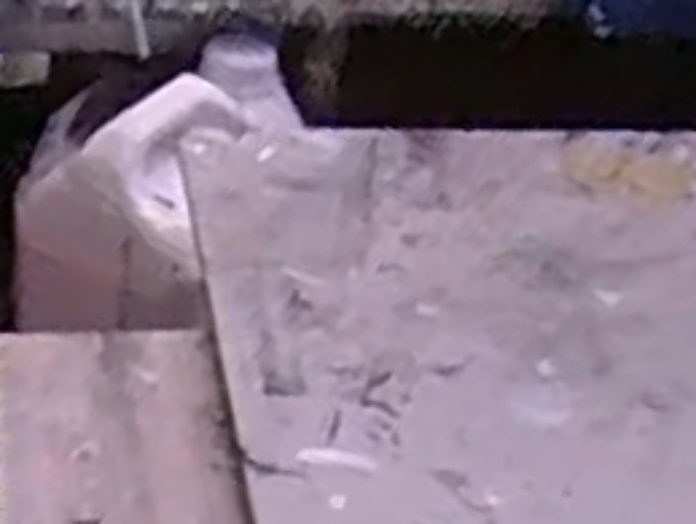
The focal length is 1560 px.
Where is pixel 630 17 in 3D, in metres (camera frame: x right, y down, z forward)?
(0.170, -0.147, 0.938)

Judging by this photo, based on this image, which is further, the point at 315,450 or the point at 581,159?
the point at 581,159

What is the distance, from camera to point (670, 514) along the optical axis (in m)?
0.546

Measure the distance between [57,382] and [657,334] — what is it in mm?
242

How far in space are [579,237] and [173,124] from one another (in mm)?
284

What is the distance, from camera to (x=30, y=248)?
927mm

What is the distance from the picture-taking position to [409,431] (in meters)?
0.562

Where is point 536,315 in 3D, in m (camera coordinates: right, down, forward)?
(0.077, 0.022, 0.632)

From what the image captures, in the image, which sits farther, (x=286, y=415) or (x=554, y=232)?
(x=554, y=232)

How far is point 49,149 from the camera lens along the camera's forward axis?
88.4 centimetres

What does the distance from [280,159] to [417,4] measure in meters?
0.289

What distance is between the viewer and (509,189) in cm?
71.4

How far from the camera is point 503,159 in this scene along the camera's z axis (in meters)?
0.740

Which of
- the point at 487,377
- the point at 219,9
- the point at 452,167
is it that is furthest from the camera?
the point at 219,9

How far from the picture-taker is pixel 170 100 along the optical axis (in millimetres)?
891

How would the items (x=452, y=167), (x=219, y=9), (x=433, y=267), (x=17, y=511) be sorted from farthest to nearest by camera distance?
(x=219, y=9) → (x=452, y=167) → (x=433, y=267) → (x=17, y=511)

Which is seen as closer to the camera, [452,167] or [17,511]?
[17,511]

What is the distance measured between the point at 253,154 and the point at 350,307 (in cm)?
12.3

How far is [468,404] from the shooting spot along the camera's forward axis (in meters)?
0.581

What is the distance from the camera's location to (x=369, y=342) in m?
0.605

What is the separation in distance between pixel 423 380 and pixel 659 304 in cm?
12.6

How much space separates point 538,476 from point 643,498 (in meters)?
0.038

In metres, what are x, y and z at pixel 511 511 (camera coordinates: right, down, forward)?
(0.057, 0.086, 0.536)
